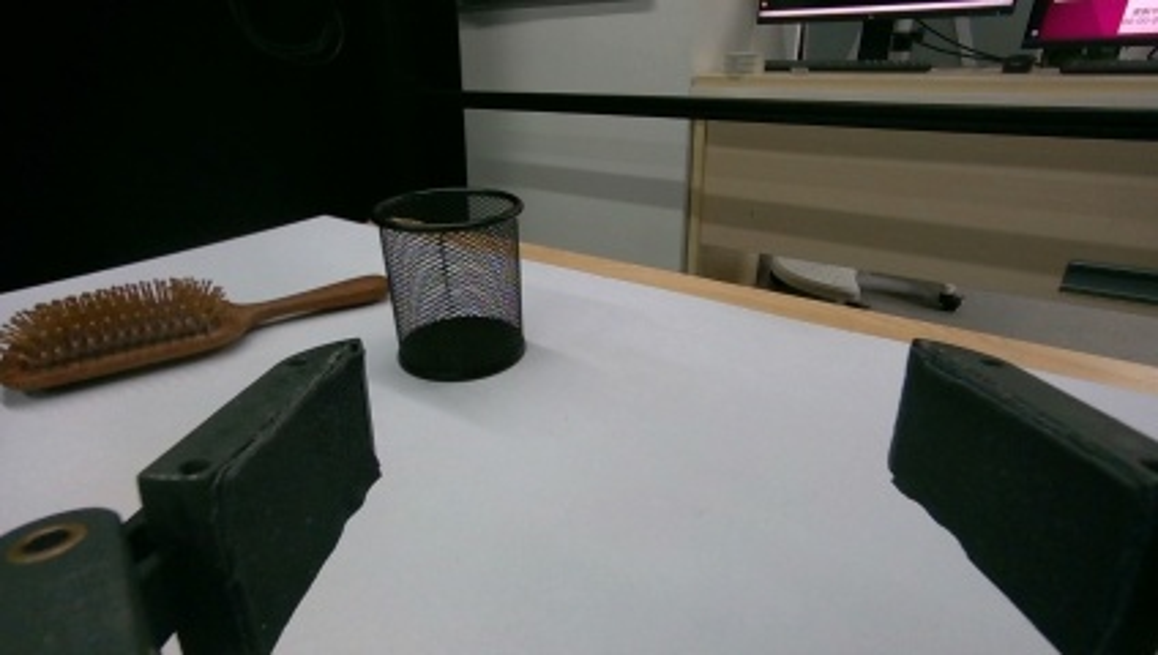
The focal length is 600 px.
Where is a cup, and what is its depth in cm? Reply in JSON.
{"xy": [449, 227], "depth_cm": 31.3}
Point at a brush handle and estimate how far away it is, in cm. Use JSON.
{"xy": [356, 293], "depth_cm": 45.8}
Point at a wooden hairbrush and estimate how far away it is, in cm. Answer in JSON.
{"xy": [102, 334], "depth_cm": 36.3}
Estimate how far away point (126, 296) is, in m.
0.395
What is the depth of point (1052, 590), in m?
0.068
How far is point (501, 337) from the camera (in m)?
0.362
